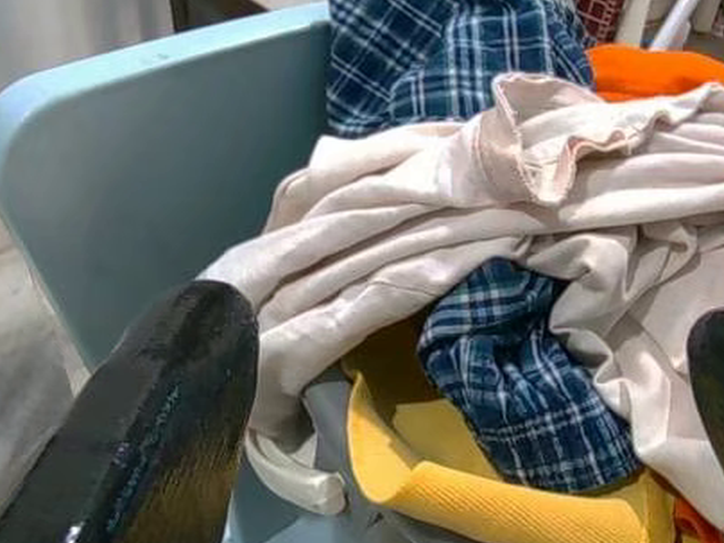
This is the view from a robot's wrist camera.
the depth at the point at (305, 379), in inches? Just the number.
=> 10.7
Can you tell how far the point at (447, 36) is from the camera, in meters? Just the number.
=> 0.312
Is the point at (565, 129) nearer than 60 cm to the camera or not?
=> yes
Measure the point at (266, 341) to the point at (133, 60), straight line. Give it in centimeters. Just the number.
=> 14.1
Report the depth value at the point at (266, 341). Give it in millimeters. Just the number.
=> 267
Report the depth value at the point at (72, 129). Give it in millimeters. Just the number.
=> 302
